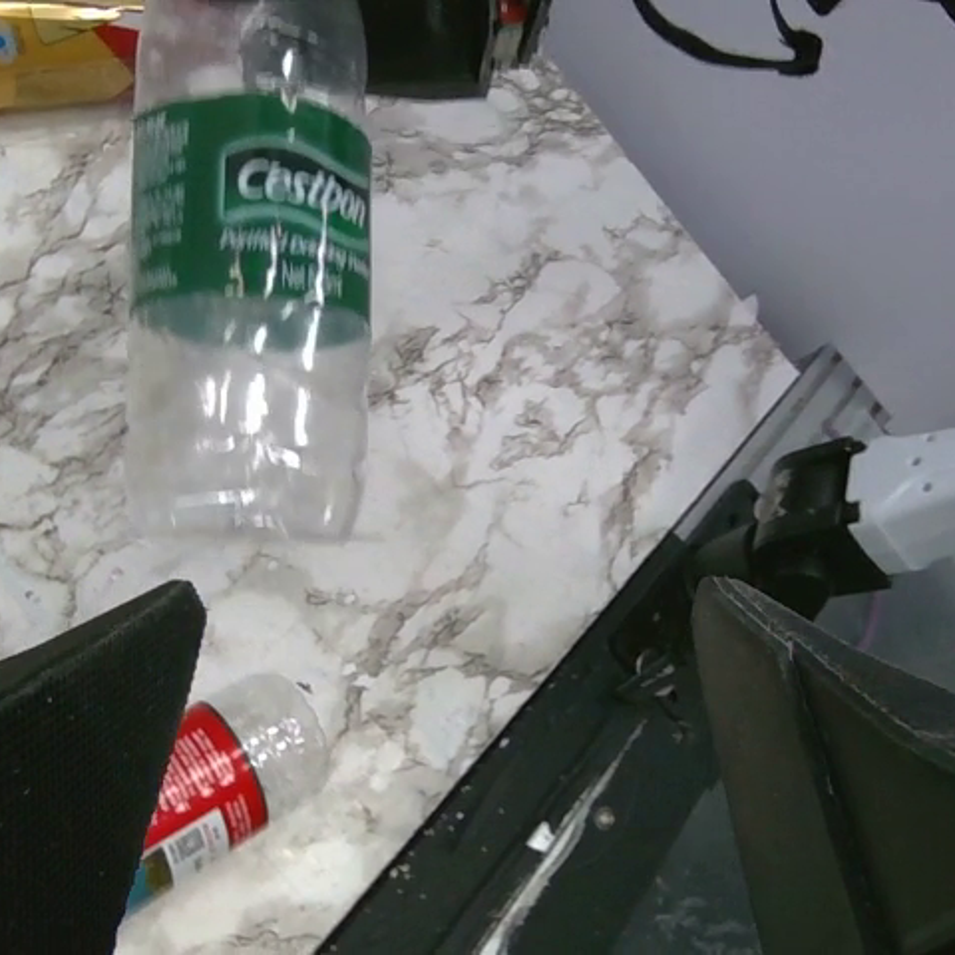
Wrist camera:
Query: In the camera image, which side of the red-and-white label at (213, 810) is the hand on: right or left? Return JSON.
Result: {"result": "right"}
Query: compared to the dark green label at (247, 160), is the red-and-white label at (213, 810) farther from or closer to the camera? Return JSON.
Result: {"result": "farther"}
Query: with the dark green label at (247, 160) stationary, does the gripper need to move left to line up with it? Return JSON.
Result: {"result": true}
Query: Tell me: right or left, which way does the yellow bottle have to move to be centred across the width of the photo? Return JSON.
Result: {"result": "right"}
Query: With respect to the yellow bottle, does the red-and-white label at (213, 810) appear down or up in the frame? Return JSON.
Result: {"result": "down"}
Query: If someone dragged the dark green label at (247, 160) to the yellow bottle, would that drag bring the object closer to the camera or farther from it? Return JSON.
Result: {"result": "farther"}
